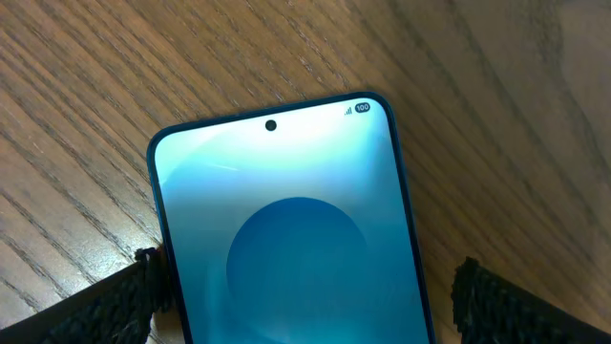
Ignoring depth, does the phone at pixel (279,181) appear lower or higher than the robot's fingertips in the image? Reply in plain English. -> In the image, the phone at pixel (279,181) appears higher than the robot's fingertips.
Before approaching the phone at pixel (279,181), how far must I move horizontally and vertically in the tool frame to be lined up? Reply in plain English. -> In the gripper's own frame, pointing the fingers straight at the phone at pixel (279,181) calls for a shift of 0.3 inches left and 1.1 inches up.
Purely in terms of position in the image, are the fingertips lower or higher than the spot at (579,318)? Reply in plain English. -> In the image, the fingertips appear higher than the spot at (579,318).
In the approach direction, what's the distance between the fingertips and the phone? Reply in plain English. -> To be level with the phone, the gripper must still advance 0.5 inches.
